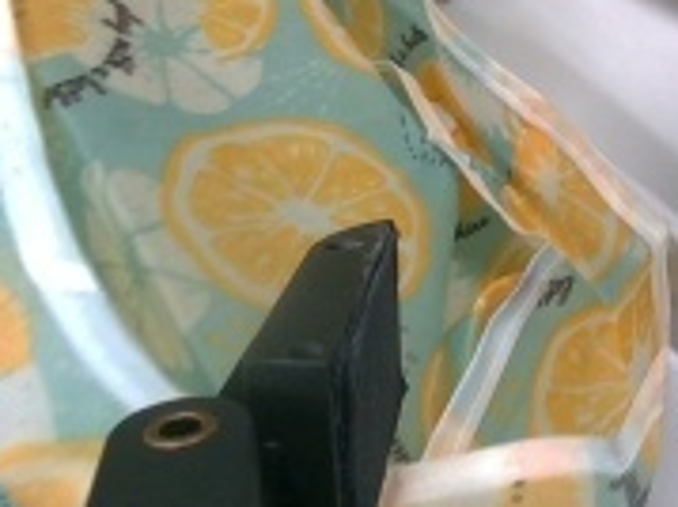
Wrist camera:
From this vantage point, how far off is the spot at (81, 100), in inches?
6.5 in.

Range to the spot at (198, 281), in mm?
149 mm.

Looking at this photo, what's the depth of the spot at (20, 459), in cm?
12.0 cm.

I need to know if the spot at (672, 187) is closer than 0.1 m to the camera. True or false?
False.

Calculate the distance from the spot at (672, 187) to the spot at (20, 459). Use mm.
161 mm.

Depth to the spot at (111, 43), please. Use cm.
18.0 cm.

